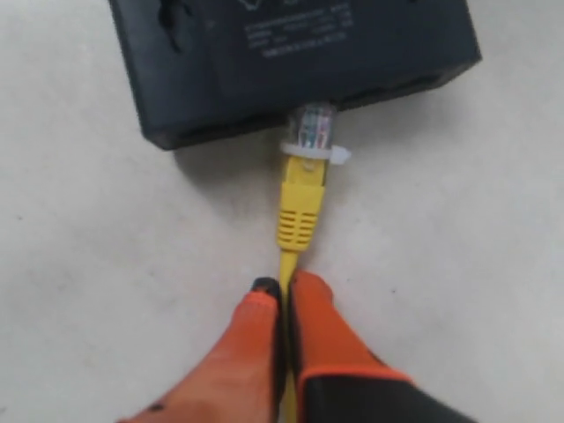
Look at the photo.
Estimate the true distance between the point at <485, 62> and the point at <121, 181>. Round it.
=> Roughly 11 cm.
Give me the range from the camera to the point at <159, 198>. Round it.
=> I'd say 12 cm.
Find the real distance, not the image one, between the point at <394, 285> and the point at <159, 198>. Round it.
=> About 7 cm.
